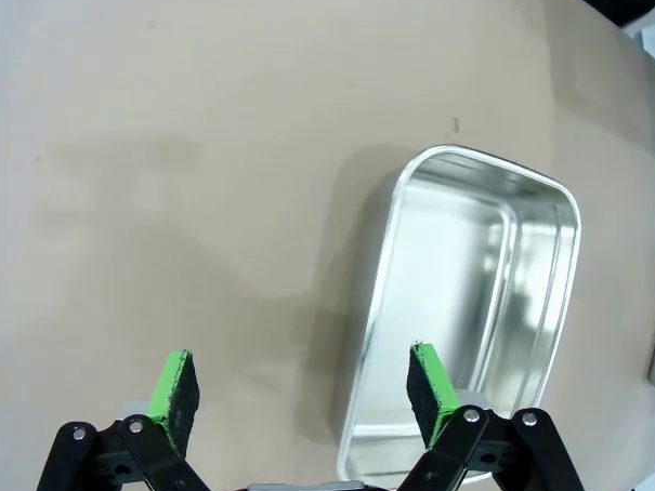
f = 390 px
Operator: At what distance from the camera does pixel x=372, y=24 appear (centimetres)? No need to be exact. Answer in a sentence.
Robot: The camera is separated from pixel x=372, y=24 by 21cm.
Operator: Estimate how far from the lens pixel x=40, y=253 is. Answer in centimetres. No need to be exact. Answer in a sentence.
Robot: Seen from the camera, pixel x=40, y=253 lies at a depth of 18cm.
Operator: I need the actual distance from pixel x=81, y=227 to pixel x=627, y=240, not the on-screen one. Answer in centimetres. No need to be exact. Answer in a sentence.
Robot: The actual distance between pixel x=81, y=227 and pixel x=627, y=240 is close to 43cm.
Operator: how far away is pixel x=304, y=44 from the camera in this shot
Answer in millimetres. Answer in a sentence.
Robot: Pixel x=304, y=44 sits 203mm from the camera.
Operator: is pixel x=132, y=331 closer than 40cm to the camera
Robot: Yes.
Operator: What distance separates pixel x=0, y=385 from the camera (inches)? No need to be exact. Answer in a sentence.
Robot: Pixel x=0, y=385 sits 7in from the camera.
